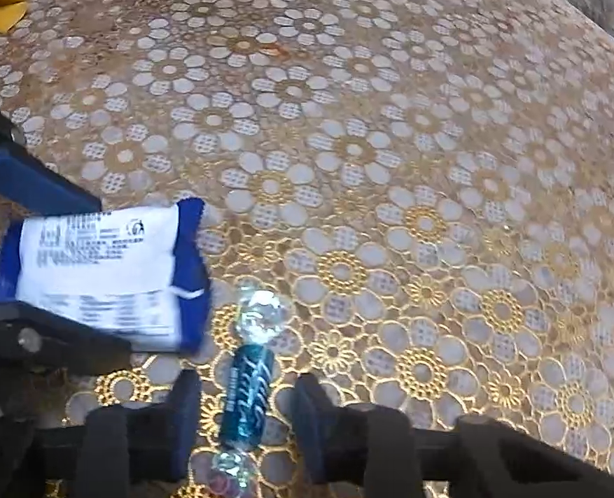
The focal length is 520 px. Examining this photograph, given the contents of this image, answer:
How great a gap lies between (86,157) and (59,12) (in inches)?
5.93

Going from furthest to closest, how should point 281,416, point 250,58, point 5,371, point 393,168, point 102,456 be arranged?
point 250,58
point 393,168
point 281,416
point 5,371
point 102,456

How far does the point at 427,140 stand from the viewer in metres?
0.254

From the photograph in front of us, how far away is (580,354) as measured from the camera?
0.196 metres

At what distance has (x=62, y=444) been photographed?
0.082 m

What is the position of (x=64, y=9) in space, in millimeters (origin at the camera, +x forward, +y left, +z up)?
(298, 159, 164)

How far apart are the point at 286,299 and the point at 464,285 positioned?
0.242 ft

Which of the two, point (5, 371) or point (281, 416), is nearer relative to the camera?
point (5, 371)

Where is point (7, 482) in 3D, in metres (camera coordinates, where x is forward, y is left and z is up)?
(0.060, 0.042, -0.034)

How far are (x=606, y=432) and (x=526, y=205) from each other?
113 mm

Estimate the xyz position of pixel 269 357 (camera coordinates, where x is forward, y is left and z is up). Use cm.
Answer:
(17.5, 1.2, -3.7)

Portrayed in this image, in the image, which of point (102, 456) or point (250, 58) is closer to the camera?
point (102, 456)

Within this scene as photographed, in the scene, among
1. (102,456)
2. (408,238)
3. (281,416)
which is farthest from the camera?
(408,238)

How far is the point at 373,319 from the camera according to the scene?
0.195 meters

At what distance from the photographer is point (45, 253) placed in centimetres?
17.1

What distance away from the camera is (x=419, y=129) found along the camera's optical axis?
258 mm

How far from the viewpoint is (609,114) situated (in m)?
0.297

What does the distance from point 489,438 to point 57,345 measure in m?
0.112

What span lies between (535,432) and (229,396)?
0.378ft

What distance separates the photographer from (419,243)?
217 millimetres

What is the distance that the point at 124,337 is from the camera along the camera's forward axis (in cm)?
16.5

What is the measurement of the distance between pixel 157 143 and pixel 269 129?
0.054 m

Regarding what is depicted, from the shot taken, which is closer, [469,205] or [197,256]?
[197,256]
